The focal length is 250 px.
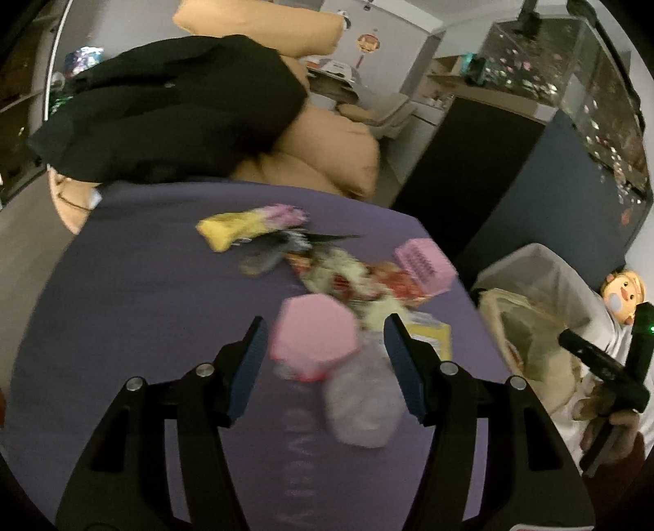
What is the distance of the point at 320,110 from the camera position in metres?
0.571

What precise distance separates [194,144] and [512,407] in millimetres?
406

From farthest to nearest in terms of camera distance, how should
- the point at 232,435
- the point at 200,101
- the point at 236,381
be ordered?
the point at 200,101 > the point at 232,435 > the point at 236,381

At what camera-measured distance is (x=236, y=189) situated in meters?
0.333

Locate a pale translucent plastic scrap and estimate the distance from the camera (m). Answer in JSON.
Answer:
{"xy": [361, 404], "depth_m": 0.173}

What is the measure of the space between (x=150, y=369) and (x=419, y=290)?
257 mm

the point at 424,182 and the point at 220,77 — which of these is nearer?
the point at 220,77

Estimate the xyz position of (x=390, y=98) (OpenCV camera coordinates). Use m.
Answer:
(0.608, -1.505, 1.908)

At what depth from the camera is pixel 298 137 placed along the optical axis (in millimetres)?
537

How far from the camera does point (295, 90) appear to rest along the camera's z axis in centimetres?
53.4

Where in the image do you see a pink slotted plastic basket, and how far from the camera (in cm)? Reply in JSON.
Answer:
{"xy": [425, 265], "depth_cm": 30.5}

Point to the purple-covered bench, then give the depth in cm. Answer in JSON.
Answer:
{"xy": [143, 326], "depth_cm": 15.9}

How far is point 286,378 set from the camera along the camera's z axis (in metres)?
0.175

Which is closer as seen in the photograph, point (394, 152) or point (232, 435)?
point (232, 435)

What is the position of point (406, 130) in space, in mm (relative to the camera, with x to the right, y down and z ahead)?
(963, -1533, 2548)

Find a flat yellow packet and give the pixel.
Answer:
[428, 336]

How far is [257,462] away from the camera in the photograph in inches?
4.70

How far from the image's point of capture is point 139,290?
17.9cm

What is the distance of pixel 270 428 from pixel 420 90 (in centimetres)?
373.4

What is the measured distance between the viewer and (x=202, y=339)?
17.3 cm

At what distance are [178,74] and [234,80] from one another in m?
0.148
